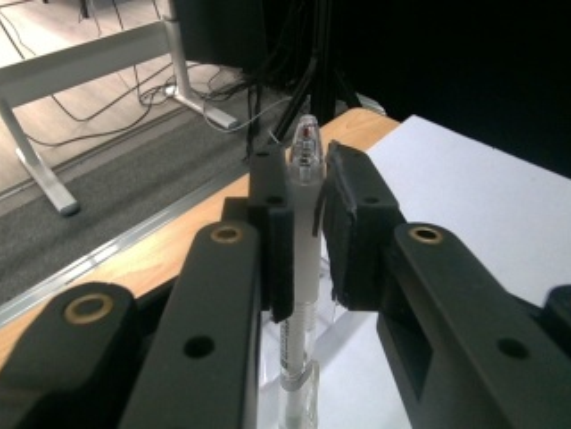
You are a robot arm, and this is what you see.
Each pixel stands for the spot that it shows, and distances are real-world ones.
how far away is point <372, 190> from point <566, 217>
0.46m
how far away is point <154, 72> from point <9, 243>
1.31m
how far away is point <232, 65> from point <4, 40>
1.31m
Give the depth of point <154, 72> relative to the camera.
2.18m
